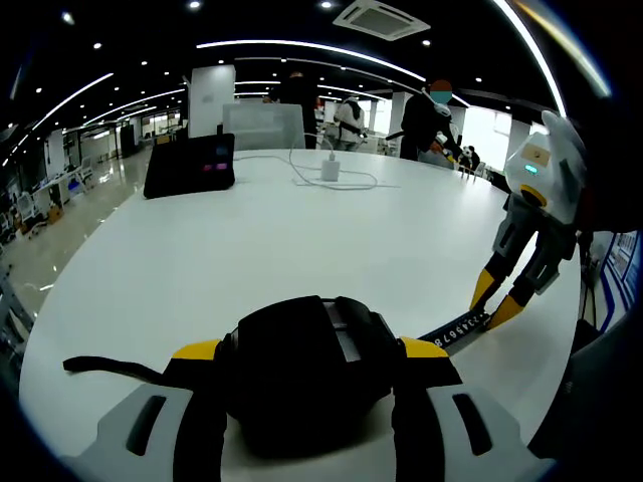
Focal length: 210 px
> Which object, the case at (306,367) or pixel (214,105), has more distance to the camera?
pixel (214,105)
> What's the range from the camera to pixel (377,73)? Answer in centimeters. Leave out the unit.
364.8
> In this image, which is closer: pixel (438,157) or pixel (242,197)?
pixel (242,197)
> Please report the distance between the lens and pixel (337,178). Answer in centimeters. Leave out the unit.
51.9
> Work out how far pixel (147,212) is from the camera's viewpoint. Answer in centimeters. Leave out the unit.
32.7
> Checking: how far is pixel (463,370) from my camera right now? Answer in centimeters. Leave out the unit.
12.8
> What's the spatial distance between the case at (306,367) and pixel (242,197)? Answer in centimeters. Leave out the unit.
39.3
